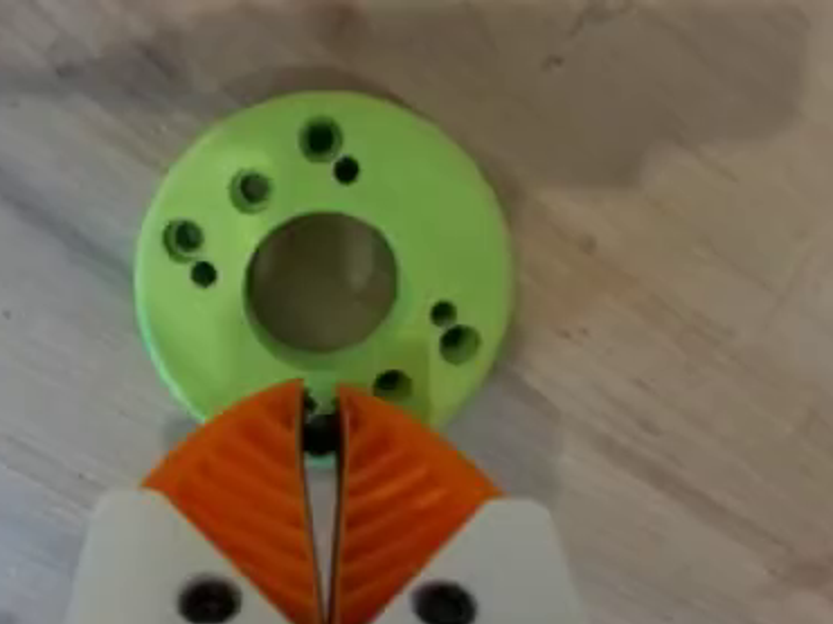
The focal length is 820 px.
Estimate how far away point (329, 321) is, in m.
0.206
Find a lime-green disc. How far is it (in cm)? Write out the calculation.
Location: (318, 154)
Edges: (138, 251), (509, 262)
Span in the image = sqrt((509 - 138)**2 + (262 - 251)**2) = 371 px
Actual span ~ 8.9 cm
Depth = focal length * actual span / span in the image = 820 * 8.9 / 371 = 19.7 cm
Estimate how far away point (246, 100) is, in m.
0.199
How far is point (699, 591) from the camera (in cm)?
25.2
